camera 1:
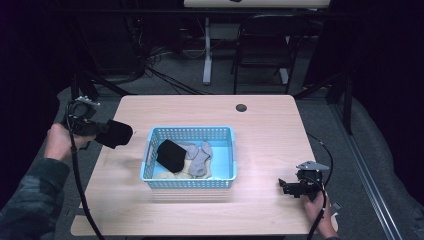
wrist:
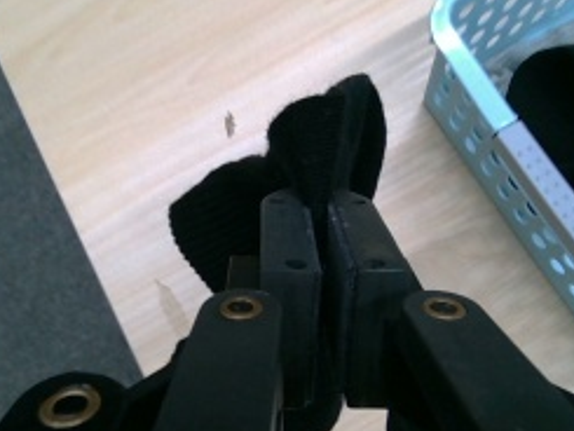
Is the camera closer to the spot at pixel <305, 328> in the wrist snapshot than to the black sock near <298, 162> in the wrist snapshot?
Yes.
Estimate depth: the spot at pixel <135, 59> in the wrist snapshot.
0.330 m or so.
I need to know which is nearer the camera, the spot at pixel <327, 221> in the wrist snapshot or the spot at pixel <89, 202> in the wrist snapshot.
The spot at pixel <327, 221> in the wrist snapshot, I think.
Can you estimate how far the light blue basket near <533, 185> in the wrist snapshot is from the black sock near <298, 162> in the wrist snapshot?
I'd say 0.123 m.
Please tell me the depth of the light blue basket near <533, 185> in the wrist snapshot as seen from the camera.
Roughly 0.205 m from the viewpoint.
